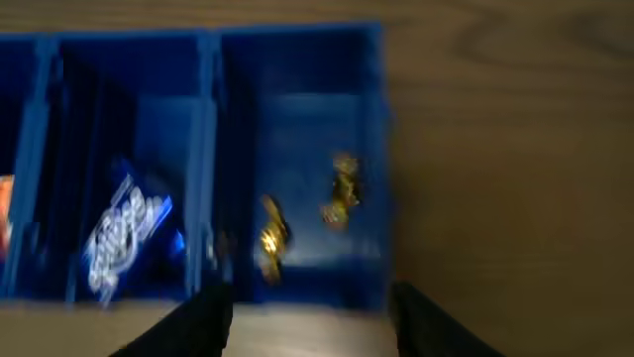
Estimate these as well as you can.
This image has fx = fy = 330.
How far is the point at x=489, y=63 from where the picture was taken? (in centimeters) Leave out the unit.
26.8
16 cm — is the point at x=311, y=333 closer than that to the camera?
No.
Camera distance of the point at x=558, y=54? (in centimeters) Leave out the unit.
26.6
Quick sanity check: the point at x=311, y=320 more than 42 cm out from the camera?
No.
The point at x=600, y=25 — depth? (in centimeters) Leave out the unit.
26.9
